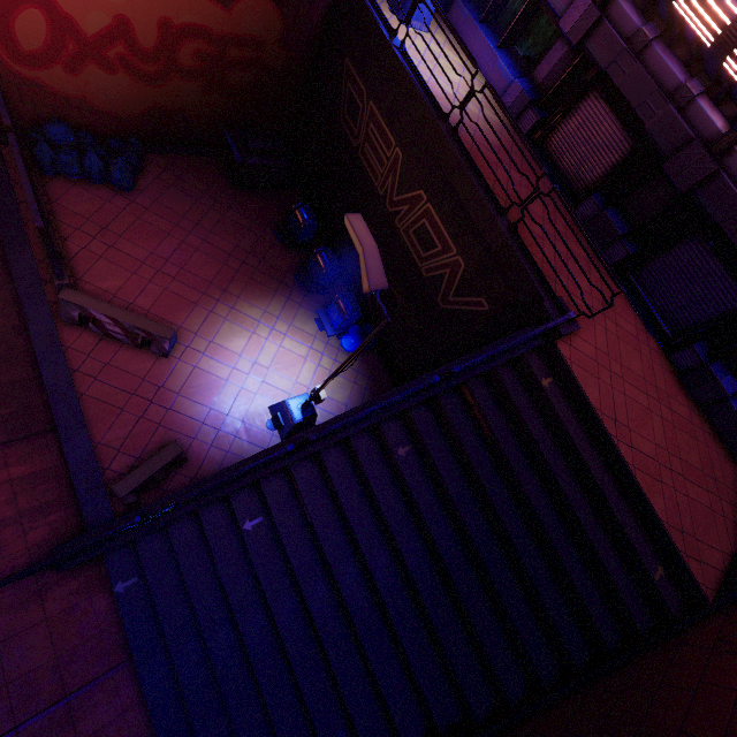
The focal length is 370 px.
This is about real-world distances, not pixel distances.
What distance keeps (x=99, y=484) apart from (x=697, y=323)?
15.5 m

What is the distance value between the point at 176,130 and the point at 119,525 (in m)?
12.3

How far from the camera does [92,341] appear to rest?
9164 mm

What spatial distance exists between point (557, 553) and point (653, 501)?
2270 mm

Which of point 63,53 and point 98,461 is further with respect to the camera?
point 63,53

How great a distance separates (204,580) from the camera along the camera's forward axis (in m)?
7.62

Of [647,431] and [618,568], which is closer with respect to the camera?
[618,568]

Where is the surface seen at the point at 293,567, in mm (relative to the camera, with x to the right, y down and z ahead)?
(-1528, 4024, 7465)

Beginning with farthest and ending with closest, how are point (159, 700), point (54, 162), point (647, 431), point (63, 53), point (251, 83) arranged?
point (251, 83) > point (54, 162) > point (63, 53) > point (647, 431) > point (159, 700)

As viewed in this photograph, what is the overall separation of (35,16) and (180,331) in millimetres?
7631

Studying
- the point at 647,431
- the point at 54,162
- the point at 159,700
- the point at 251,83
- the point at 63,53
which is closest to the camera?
the point at 159,700

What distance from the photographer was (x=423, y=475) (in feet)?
26.0

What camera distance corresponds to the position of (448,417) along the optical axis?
795 centimetres

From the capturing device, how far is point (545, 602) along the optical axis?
23.6ft

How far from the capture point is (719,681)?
581cm

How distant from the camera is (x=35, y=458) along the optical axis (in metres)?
7.85

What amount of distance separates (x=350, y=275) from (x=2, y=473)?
10.7m

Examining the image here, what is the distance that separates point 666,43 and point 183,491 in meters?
15.3

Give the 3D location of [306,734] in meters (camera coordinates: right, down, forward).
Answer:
(-1.19, 7.06, 7.11)

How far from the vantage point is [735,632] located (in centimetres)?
646

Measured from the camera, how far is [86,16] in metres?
8.80

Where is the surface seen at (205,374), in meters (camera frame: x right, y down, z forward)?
(-4.46, 0.17, 10.08)

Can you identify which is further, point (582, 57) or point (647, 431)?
point (582, 57)
